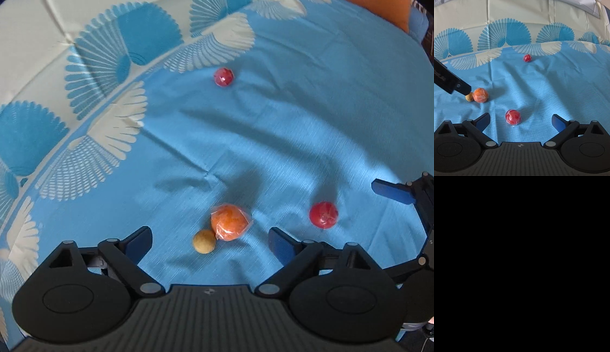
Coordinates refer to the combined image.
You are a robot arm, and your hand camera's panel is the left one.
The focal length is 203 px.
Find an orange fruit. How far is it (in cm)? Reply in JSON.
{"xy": [229, 221], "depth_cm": 18.5}
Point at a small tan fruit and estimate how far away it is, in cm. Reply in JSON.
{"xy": [204, 241], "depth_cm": 19.1}
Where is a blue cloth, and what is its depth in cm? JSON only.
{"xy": [271, 135], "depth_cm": 24.0}
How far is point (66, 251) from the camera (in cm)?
7.7
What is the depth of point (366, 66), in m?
0.278
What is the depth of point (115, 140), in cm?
27.5
